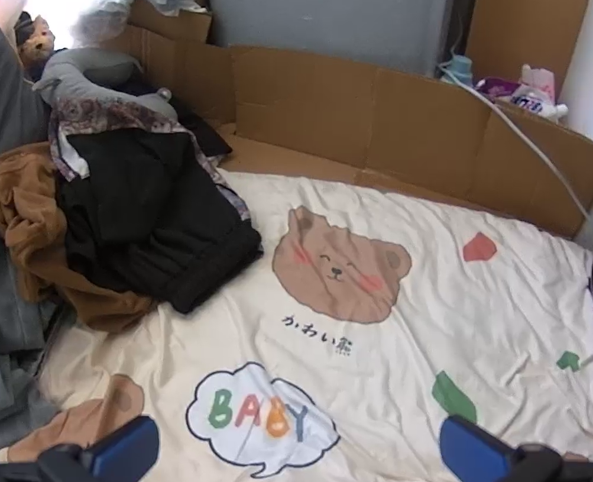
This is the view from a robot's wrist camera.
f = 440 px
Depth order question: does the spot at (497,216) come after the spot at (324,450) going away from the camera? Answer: Yes.
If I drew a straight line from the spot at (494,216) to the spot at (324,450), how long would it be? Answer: Approximately 0.529m.
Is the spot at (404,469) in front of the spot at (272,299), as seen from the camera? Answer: Yes.
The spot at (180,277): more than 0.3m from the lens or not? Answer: Yes.
